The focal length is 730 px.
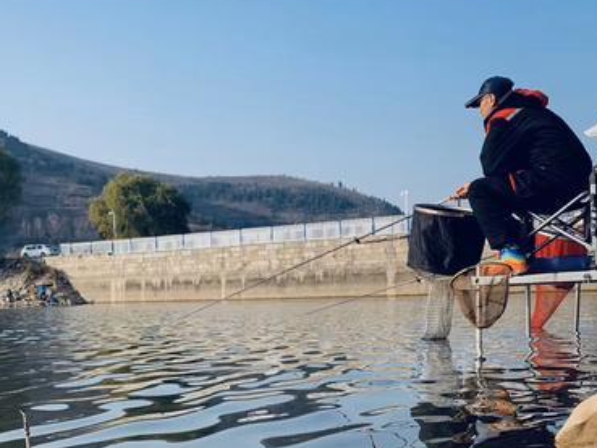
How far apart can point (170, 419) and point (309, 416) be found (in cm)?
136

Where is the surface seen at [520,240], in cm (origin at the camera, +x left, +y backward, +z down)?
(-287, -932, 21)

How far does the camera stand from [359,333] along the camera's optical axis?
16490 mm

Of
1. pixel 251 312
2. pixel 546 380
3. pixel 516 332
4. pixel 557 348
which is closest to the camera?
pixel 546 380

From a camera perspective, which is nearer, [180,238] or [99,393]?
[99,393]

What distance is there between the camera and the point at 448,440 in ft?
17.0

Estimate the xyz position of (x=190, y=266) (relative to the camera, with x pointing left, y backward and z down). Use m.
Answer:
(9.41, -63.90, 3.69)

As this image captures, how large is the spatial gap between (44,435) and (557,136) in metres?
6.57

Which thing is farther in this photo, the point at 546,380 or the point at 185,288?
the point at 185,288

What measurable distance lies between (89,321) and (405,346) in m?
22.5

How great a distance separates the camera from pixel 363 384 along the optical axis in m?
8.30

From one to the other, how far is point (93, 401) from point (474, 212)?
5.13 m

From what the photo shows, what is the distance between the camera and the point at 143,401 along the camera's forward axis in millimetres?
8096

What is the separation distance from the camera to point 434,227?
9945 mm

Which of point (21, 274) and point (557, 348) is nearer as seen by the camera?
point (557, 348)

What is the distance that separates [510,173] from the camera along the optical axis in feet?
29.5

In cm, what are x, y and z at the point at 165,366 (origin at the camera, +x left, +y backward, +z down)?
(211, -1168, 228)

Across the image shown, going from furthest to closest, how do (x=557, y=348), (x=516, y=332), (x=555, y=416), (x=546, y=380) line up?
(x=516, y=332) → (x=557, y=348) → (x=546, y=380) → (x=555, y=416)

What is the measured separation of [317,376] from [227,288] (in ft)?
171

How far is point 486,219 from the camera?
9097 mm

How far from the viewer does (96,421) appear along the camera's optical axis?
7.05 metres

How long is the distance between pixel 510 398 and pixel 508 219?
10.3 ft

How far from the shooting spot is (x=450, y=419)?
5908 mm
